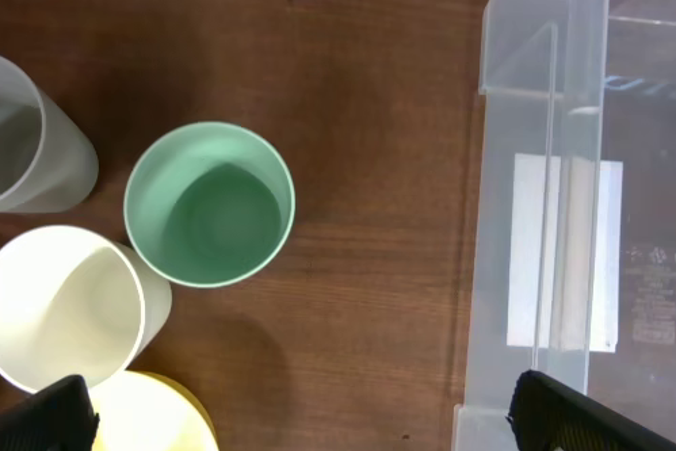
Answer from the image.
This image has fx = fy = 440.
the green cup ahead of fingertips along the approach axis = 8 in
L/R of the green cup w.r.t. gripper = left
the container near (606, 299) offset left or right of the gripper = right by 8 in
remaining fingertip advance to the container near (606, 299) = 7 in
